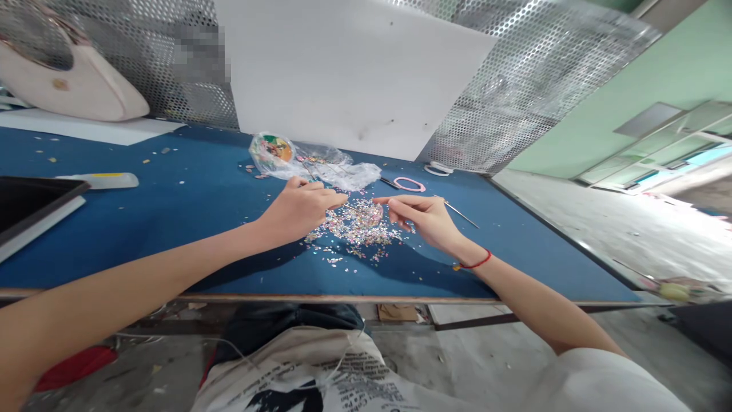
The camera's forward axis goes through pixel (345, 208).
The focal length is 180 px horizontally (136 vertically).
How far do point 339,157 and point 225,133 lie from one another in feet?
1.204

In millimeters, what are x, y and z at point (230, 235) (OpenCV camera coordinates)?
(-129, 40, 204)

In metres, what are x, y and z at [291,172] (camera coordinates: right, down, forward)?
(-0.126, -0.111, 0.427)

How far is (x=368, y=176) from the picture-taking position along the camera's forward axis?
0.442 meters

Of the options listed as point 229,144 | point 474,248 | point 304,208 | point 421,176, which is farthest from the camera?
point 421,176

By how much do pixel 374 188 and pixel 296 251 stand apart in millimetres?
283

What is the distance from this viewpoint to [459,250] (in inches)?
9.70

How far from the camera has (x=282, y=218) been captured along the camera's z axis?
211 mm

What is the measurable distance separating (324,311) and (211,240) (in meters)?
0.362

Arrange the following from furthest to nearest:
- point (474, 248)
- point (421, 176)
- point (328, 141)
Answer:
point (328, 141), point (421, 176), point (474, 248)

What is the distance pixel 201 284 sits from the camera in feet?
0.665

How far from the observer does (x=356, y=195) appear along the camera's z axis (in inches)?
16.31

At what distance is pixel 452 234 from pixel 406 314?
3.527 feet

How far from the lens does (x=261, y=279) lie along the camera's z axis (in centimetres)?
22.0

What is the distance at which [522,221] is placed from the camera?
0.484 metres

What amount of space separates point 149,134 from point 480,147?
3.336ft

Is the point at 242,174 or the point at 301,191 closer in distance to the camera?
the point at 301,191

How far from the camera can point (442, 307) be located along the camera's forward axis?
1039mm

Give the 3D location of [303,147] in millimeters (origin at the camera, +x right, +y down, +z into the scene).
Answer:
(-127, -244, 550)

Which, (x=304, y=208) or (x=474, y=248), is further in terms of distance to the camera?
(x=474, y=248)

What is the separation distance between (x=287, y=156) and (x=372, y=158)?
0.334 metres

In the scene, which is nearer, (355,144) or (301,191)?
(301,191)

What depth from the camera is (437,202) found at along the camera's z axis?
25.2 cm
